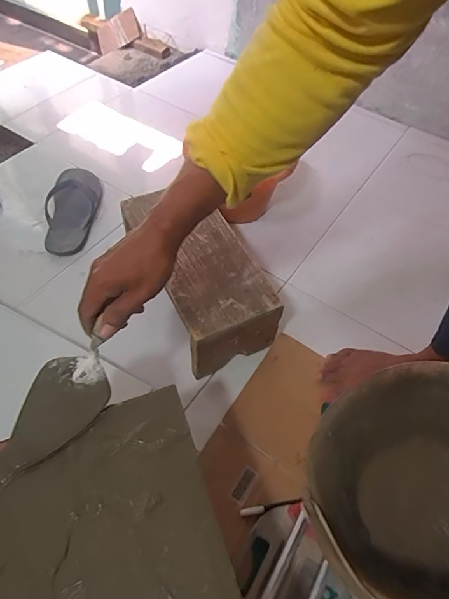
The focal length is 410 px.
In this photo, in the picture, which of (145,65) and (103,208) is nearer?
(103,208)

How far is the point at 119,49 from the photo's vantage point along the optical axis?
1.663m

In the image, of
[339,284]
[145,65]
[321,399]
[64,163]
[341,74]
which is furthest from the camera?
[145,65]

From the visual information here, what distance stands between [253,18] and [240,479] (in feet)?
4.692

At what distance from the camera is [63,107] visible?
1.295m

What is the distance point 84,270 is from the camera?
892 millimetres

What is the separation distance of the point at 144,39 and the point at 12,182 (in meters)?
0.988

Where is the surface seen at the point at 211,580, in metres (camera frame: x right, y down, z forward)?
(-0.012, 0.263, 0.384)

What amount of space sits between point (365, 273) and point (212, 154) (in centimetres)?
71.8

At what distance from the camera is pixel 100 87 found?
1.385 metres

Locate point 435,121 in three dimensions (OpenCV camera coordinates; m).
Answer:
(0.656, -0.555, 1.278)

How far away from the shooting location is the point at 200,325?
652mm

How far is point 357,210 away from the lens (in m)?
1.075

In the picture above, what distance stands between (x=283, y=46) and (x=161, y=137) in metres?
0.948

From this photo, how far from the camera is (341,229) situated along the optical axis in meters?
1.026

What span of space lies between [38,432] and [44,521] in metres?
0.091

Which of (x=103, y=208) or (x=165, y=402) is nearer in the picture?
(x=165, y=402)

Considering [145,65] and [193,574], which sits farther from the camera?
[145,65]

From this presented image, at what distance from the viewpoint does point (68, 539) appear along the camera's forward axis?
40.5 cm

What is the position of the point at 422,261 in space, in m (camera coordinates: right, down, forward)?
(0.508, -0.097, 1.052)

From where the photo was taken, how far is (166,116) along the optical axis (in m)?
1.443

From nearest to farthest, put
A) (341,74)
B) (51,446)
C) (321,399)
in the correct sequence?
1. (341,74)
2. (51,446)
3. (321,399)

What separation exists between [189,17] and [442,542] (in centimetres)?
178.7
